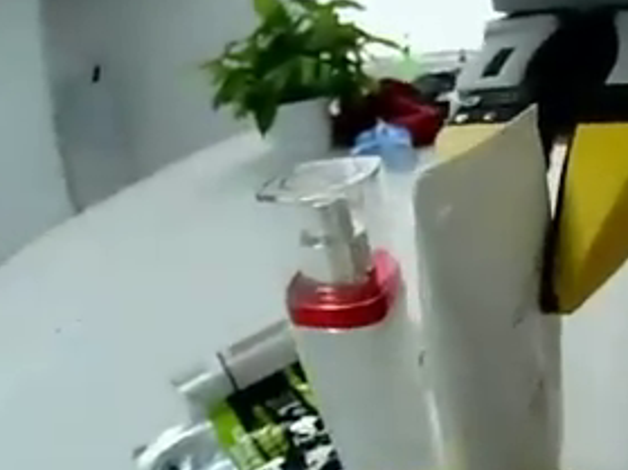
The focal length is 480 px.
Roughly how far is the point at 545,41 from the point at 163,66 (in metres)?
2.835

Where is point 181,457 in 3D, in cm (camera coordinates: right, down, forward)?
(-9.6, 13.5, 27.8)

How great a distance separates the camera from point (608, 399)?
0.745 feet

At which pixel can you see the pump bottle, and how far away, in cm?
[347, 345], 15.7 cm

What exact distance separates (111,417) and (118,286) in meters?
0.272

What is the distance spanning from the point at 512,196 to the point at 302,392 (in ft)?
0.849

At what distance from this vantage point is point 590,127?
0.098m

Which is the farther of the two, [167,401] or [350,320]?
[167,401]

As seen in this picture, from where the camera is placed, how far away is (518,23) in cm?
16.0

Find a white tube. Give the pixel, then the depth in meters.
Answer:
(491, 374), 0.080 meters

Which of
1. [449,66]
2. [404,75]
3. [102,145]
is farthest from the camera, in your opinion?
[102,145]

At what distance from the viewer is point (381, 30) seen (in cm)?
215.9

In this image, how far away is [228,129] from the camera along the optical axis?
8.646 ft

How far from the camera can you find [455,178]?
7.3cm

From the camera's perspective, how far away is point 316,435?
26.6 cm

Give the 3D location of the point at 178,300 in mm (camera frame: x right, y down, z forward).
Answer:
(-150, 65, 502)

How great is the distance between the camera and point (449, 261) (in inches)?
2.98

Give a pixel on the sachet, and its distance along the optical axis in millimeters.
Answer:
(237,459), 262 millimeters

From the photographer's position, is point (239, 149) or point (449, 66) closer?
point (239, 149)

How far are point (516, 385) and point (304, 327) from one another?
0.298 ft
